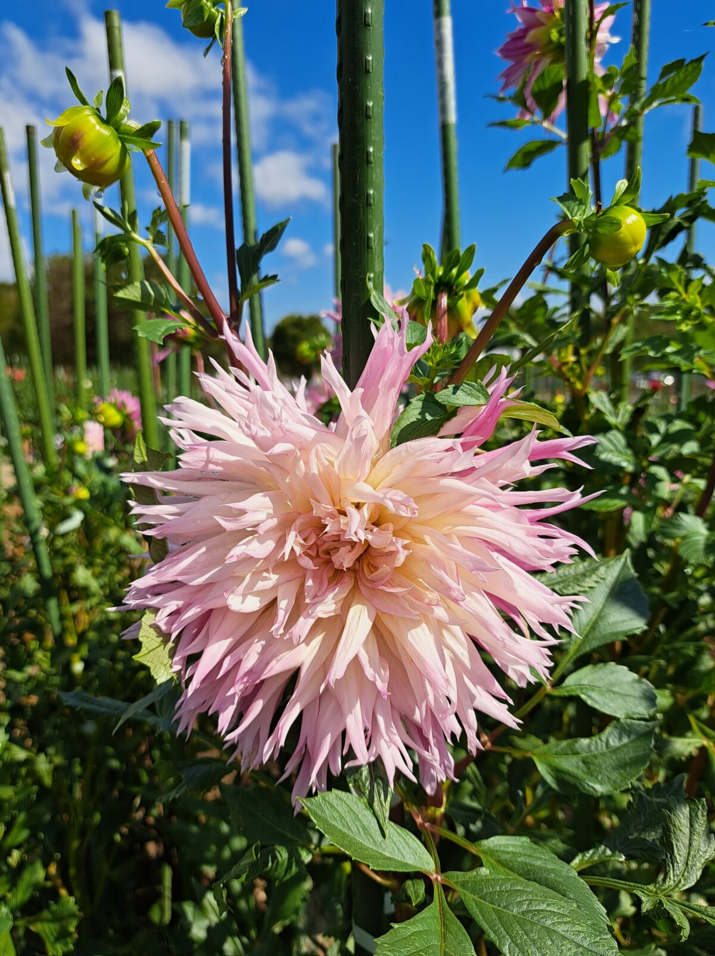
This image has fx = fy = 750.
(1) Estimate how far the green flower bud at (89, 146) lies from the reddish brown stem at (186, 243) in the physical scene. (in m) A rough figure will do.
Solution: 0.06 meters.
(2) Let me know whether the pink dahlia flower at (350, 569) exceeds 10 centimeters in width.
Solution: Yes.
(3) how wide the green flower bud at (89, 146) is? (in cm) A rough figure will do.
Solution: 4 centimeters.
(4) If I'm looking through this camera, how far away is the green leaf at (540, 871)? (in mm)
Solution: 345 millimeters.
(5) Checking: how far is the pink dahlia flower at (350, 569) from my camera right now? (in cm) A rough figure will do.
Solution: 34 centimeters.
